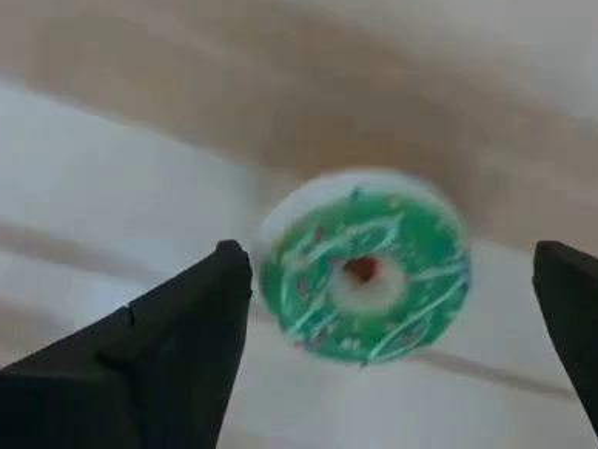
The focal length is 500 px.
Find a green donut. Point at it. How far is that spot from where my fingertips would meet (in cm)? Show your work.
Where the fingertips would meet: at (398, 260), depth ≈ 10.9 cm
Green donut: at (364, 272), depth ≈ 11.0 cm
Forward = object depth - fingertip depth = 11.0 - 10.9 = 0.1 cm
Right of the fingertips ≈ -0.7 cm
Down from the fingertips ≈ 0.3 cm
Distance = √(forward² + right² + down²) = √(0.1² + (-0.7)² + 0.3²) = 0.8 cm
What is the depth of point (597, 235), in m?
0.128
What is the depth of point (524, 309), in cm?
13.8
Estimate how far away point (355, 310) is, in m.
0.110
